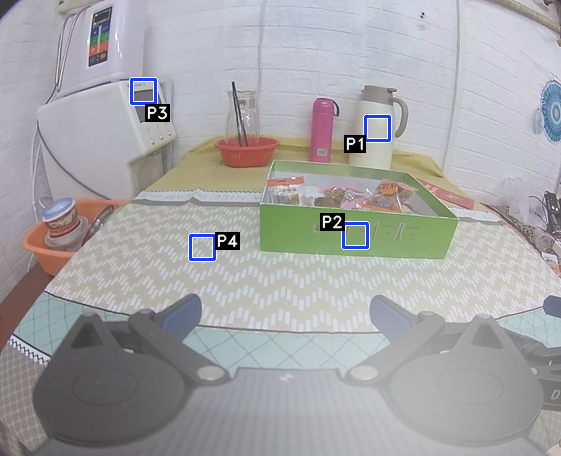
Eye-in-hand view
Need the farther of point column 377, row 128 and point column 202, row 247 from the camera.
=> point column 377, row 128
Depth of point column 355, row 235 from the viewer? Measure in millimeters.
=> 331
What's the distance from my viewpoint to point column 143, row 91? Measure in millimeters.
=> 581
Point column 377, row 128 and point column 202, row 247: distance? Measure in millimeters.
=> 579
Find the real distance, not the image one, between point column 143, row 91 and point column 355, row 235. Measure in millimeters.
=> 689
